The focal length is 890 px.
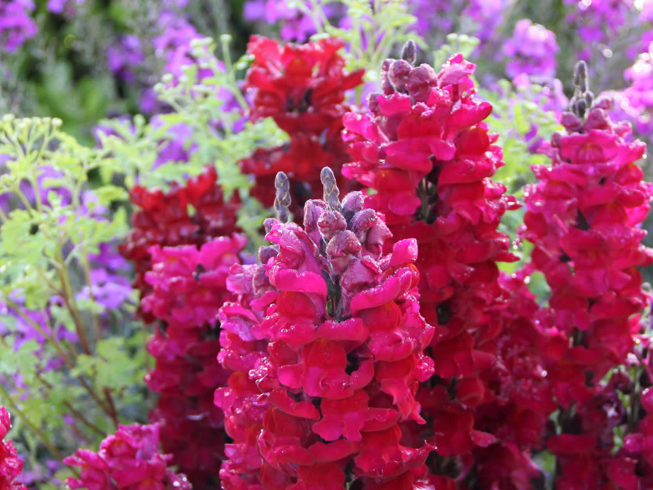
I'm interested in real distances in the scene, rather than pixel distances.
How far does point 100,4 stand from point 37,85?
16.6 inches

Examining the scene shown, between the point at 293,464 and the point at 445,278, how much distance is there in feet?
0.94

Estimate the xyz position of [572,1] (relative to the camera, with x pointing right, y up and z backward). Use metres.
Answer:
(0.71, 0.70, -2.59)

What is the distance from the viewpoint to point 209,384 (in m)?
1.26

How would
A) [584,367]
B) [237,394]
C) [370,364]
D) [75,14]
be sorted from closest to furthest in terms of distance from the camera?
1. [370,364]
2. [237,394]
3. [584,367]
4. [75,14]

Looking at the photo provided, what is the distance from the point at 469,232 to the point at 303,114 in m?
0.41

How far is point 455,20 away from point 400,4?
1.15 meters

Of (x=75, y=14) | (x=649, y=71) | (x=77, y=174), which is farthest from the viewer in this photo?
(x=75, y=14)

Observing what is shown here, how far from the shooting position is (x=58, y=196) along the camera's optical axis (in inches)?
60.9

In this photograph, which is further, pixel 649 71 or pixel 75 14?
pixel 75 14

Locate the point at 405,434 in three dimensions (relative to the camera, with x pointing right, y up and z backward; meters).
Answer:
(0.09, -0.22, -1.03)

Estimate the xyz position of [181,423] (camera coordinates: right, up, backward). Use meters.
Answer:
(-0.22, -0.27, -1.32)

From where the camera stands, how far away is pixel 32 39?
11.1ft

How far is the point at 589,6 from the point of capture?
2400 mm

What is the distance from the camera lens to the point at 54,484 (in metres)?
1.59

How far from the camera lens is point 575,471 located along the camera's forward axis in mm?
1227

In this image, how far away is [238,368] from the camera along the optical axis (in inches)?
39.7

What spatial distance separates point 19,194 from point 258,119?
0.40 meters

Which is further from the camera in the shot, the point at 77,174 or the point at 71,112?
the point at 71,112

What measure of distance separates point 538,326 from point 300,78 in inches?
20.4

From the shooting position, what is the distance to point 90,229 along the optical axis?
1.50m

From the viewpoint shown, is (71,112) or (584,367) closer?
(584,367)

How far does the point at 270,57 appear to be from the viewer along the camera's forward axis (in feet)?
4.62
